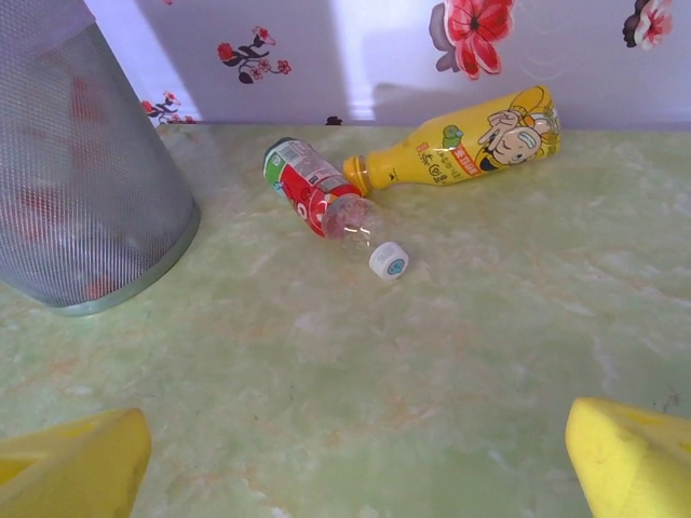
Query: How wide is the white cap, so I know how far to open the claw? Roughly is fine.
Result: 32 millimeters
Query: Please report the distance between the lens and the white cap. Roughly is fine.
Result: 349 millimeters
Query: what is distance between the yellow bottle located at [476, 140] and the white cap located at [387, 259]
Roughly is fine.
Result: 146 millimeters
